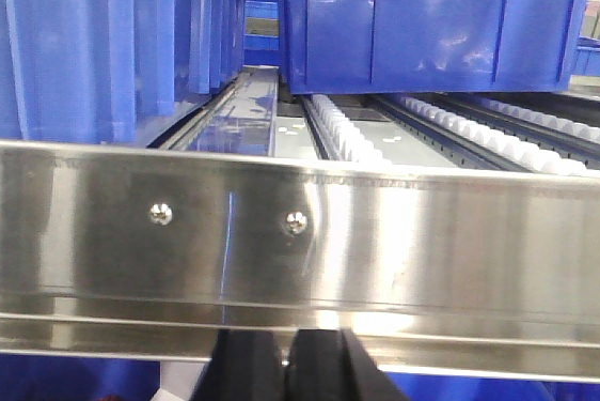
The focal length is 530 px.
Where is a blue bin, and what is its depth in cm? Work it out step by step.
Position in the image: (431, 30)
Edge pixels: (282, 37), (579, 37)
Span in pixels = 579 - 282 = 297 px
Physical span ≈ 44.2 cm
Depth = focal length · physical span / span in pixels = 530 · 44.2 / 297 = 78.9 cm
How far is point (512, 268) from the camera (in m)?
0.228
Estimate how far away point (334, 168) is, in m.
0.219
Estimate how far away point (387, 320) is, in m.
0.235
